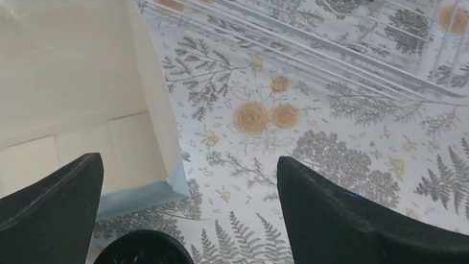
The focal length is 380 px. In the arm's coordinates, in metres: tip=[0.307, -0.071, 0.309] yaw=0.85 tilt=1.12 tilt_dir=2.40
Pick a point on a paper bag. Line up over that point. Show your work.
Paper bag: at (4, 96)
Where the gripper would land: (181, 195)
Offset right in the image ≈ -0.142 m
Offset up in the image ≈ 0.069 m
Image right, in the arm's axes = (cos(yaw), sin(yaw)) = (cos(0.85), sin(0.85)) = (0.660, 0.751)
Image up, in the arm's axes = (-sin(yaw), cos(yaw)) = (-0.751, 0.660)
Move = offset right × image right + offset up × image up = -0.142 × (0.660, 0.751) + 0.069 × (-0.751, 0.660) = (-0.146, -0.061) m
New position = tip + move = (0.307, -0.071) + (-0.146, -0.061) = (0.161, -0.132) m
Distance to move = √((-0.146)² + (-0.061)²) = 0.158 m
Lined up to begin with (within 0.02 m)? 0.158 ≥ 0.02, so no
